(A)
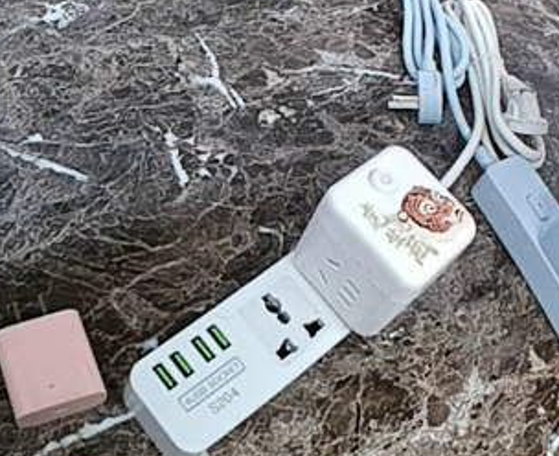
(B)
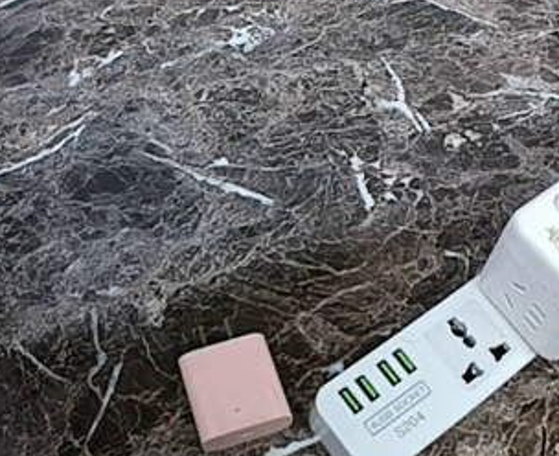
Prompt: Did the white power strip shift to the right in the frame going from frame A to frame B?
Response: yes

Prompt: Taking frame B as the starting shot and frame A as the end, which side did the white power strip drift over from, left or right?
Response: right

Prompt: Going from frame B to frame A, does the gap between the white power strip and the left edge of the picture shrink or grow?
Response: shrink

